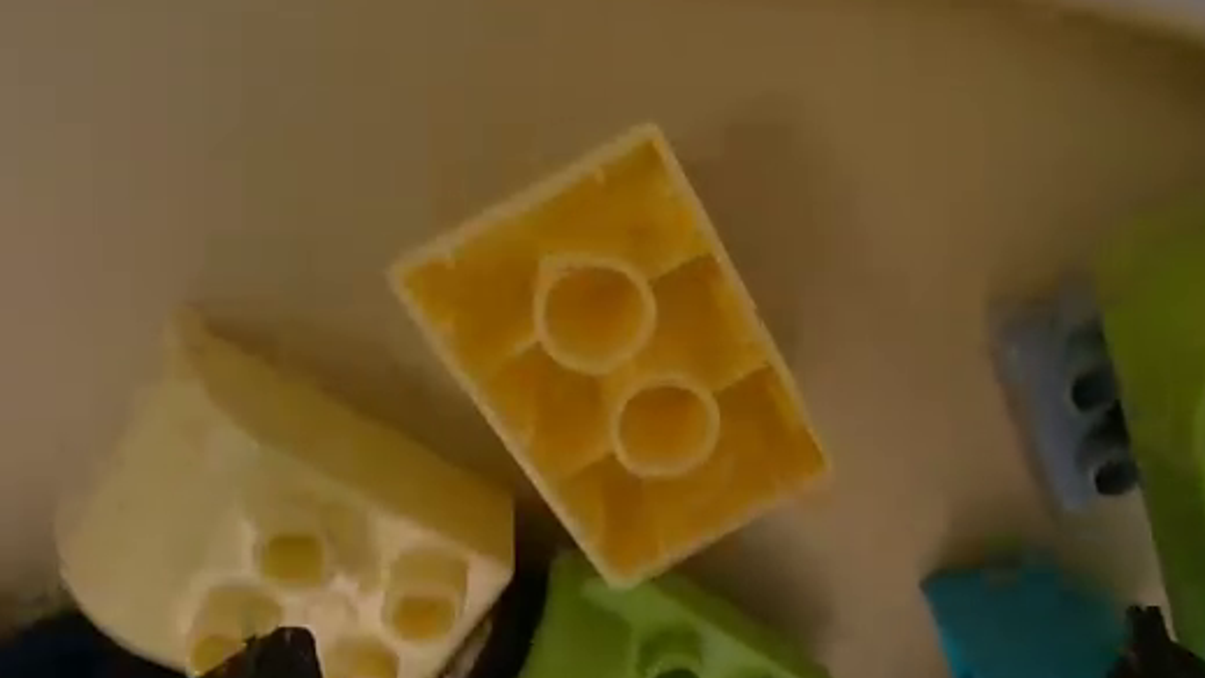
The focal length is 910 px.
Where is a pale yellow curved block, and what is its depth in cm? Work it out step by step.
Pixel: (291, 530)
Endpoints: (110, 453), (454, 647)
Size in pixels = √((454 − 110)² + (647 − 453)²) = 395 px
True size ≈ 4.9 cm
Distance = focal length × true size ÷ size in pixels = 910 × 4.9 ÷ 395 = 11.3 cm
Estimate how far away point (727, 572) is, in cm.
14.6
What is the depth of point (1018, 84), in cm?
12.4
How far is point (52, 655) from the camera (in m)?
0.125
